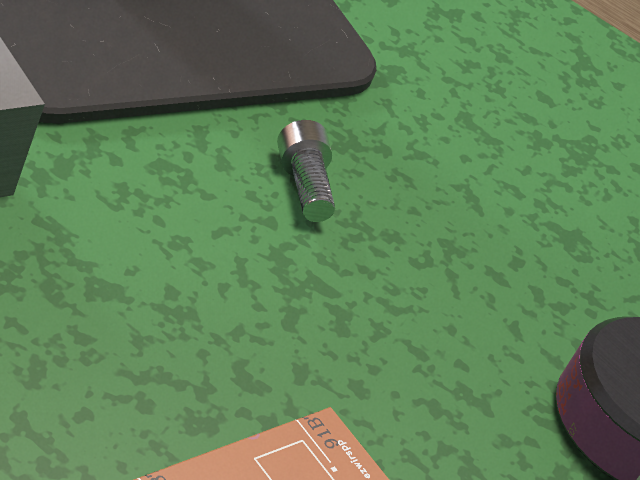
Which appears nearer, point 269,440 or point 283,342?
point 269,440

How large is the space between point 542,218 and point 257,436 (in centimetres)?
30.9

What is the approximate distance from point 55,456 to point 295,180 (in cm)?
21.8

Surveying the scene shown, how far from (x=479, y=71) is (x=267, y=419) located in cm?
31.6

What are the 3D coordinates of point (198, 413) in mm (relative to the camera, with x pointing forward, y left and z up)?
(823, 51, -72)

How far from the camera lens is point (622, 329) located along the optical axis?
0.905 m

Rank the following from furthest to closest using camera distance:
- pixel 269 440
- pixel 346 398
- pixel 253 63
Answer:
pixel 253 63 → pixel 346 398 → pixel 269 440

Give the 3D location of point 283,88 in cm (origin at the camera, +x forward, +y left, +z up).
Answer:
(98.8, 1.8, 7.6)

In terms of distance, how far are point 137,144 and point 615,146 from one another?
0.284m

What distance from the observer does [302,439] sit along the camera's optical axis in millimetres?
747

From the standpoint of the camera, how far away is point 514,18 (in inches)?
44.48

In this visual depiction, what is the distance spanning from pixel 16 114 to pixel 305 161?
0.160 meters

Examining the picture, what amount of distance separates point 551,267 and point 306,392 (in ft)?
0.591

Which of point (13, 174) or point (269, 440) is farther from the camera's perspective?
point (13, 174)

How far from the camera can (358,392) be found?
2.840 ft

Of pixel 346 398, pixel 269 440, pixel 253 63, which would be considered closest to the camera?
pixel 269 440

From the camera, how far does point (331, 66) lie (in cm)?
101.6

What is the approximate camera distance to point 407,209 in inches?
38.18

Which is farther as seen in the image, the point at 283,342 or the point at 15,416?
the point at 283,342

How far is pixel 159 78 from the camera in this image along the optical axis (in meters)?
0.958

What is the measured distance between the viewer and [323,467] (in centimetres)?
74.0

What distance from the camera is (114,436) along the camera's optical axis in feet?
2.617

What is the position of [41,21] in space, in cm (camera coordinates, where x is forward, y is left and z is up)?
(95.8, 13.5, 10.6)
